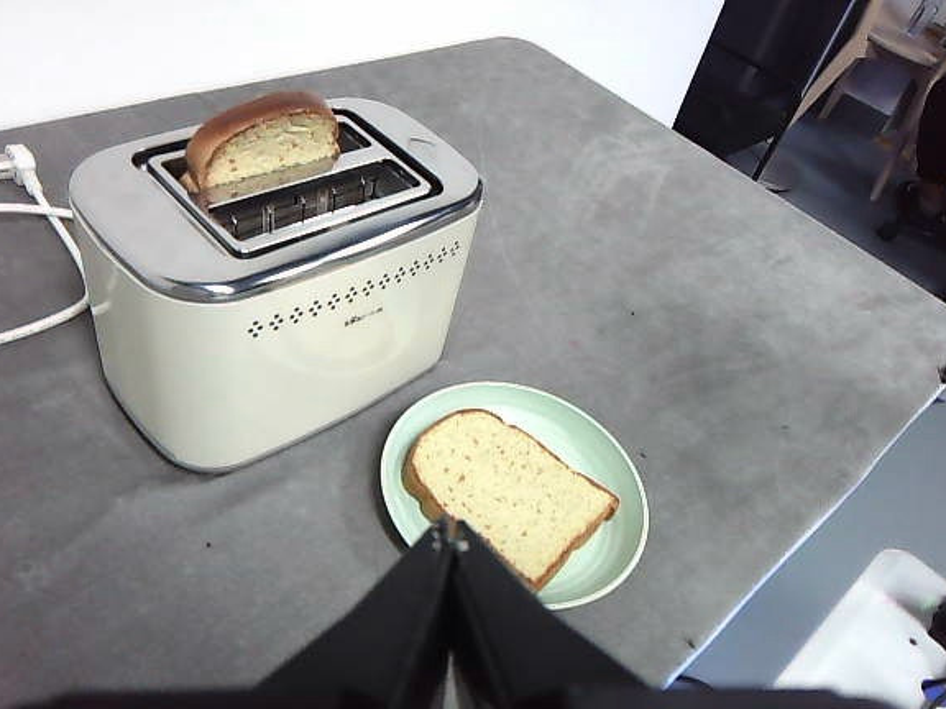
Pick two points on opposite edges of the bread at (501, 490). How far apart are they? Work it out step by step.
Real size ≈ 14.0 cm
Edge pixels: (420, 437), (581, 544)
Size in pixels = sqrt((581 - 420)^2 + (544 - 437)^2) = 193 px
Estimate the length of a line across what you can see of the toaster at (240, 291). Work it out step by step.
Real size ≈ 25.1 cm
Edge pixels: (94, 320), (468, 247)
Size in pixels = sqrt((468 - 94)^2 + (320 - 247)^2) = 381 px
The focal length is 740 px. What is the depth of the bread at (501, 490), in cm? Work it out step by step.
Distance = focal length * real size / size in pixels = 740 * 14.0 / 193 = 53.7 cm
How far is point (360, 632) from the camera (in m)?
0.09
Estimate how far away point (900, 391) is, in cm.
74.7
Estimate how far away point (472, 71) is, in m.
1.08
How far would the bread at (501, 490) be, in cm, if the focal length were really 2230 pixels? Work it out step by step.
Distance = focal length * real size / size in pixels = 2230 * 14.0 / 193 = 161.8 cm
